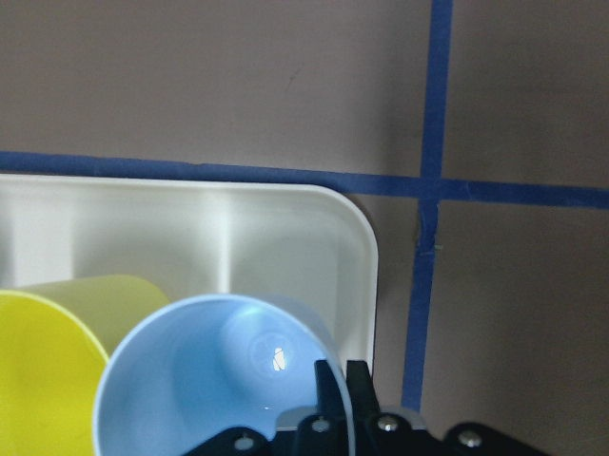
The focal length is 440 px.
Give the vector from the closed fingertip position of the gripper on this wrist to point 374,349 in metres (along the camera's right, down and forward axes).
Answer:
(0.022, 0.004, 0.067)

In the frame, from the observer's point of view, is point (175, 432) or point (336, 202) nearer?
point (175, 432)

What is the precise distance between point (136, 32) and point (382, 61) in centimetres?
12.4

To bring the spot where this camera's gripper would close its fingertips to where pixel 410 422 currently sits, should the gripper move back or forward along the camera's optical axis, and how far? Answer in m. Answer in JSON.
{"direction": "back", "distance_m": 0.043}

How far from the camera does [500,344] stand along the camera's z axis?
0.728 ft

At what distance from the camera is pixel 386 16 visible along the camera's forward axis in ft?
0.697

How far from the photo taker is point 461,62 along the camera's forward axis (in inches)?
8.34

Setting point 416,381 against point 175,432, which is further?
point 416,381

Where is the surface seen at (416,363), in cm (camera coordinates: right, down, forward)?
(5.6, 6.8, 22.6)

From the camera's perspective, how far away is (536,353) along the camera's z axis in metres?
0.221

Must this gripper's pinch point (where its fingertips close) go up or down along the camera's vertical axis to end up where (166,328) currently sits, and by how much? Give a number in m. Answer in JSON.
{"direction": "up", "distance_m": 0.021}

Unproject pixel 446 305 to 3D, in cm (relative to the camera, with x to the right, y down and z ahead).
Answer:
(7.0, 3.8, 22.2)

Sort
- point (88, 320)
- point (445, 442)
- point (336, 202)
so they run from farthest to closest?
point (336, 202) → point (88, 320) → point (445, 442)

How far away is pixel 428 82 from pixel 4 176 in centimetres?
22.2

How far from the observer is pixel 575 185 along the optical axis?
213 mm

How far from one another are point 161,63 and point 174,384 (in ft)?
0.507

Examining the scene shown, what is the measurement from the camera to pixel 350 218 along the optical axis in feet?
0.708

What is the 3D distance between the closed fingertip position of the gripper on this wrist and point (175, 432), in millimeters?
68

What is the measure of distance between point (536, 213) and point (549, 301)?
4.5 centimetres

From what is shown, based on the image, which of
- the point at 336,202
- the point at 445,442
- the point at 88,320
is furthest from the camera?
the point at 336,202

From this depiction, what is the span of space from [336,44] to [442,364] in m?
0.169

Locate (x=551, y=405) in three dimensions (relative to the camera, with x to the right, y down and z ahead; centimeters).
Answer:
(12.4, 8.9, 22.3)

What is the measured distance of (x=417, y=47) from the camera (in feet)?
0.698

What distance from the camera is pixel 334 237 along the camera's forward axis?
219 millimetres

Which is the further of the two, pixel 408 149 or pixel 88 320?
pixel 408 149

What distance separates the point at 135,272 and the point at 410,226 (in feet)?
0.470

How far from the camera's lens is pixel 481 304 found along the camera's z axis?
0.221m
